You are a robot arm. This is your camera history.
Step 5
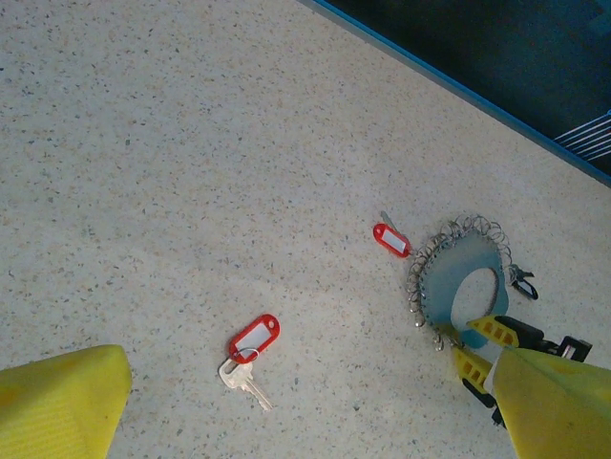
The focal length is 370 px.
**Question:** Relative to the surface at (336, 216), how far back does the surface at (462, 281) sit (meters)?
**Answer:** roughly 0.065 metres

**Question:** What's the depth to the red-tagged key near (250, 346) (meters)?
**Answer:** roughly 0.289 metres

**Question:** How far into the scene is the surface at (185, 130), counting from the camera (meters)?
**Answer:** roughly 0.317 metres

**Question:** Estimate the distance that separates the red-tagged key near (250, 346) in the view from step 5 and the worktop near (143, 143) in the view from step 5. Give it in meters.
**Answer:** roughly 0.181 metres

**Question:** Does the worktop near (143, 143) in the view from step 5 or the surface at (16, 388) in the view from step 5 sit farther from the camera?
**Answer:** the worktop near (143, 143) in the view from step 5

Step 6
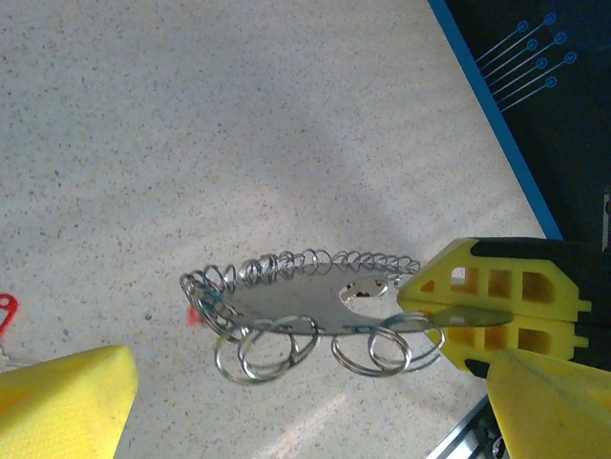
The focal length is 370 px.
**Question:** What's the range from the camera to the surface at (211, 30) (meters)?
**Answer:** roughly 0.453 metres

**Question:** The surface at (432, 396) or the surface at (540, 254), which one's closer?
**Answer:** the surface at (540, 254)

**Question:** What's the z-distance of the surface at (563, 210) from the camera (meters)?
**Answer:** roughly 0.683 metres

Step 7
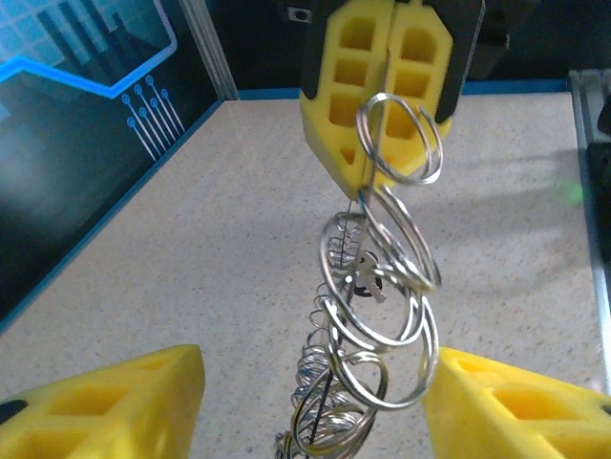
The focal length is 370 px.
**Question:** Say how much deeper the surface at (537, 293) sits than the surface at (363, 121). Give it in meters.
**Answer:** roughly 0.265 metres

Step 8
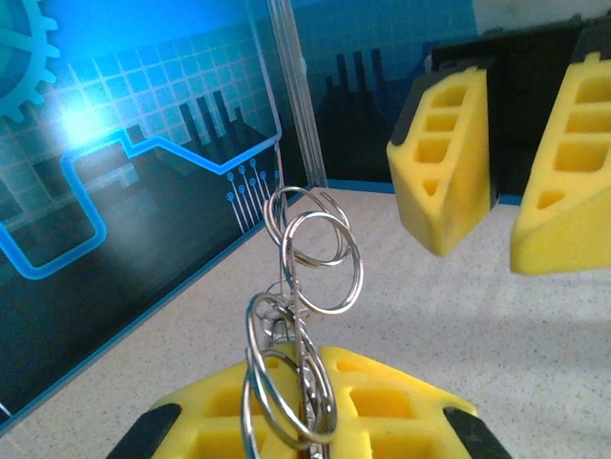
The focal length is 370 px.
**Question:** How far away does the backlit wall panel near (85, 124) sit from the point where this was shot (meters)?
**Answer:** roughly 0.559 metres

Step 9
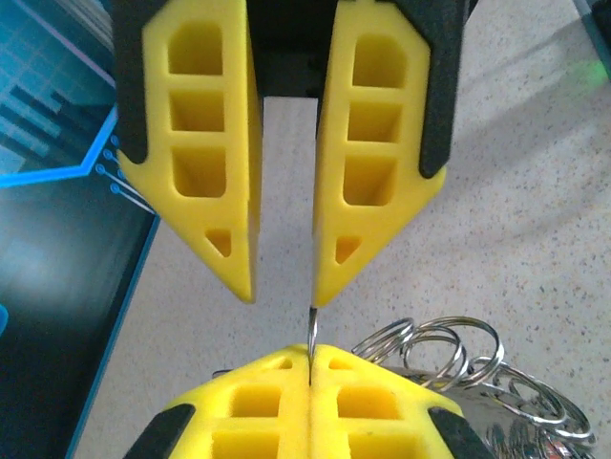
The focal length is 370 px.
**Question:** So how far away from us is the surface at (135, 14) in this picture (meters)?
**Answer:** roughly 0.069 metres

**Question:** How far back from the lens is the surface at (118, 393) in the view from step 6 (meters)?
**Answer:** roughly 0.088 metres

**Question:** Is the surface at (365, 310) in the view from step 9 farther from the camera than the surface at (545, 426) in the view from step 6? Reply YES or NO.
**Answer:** YES

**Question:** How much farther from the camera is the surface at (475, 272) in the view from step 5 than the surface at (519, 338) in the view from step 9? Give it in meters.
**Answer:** 0.150 metres

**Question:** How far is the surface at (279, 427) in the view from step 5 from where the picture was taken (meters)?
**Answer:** roughly 0.287 metres

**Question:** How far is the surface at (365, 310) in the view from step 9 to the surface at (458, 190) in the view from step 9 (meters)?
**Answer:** roughly 0.162 metres

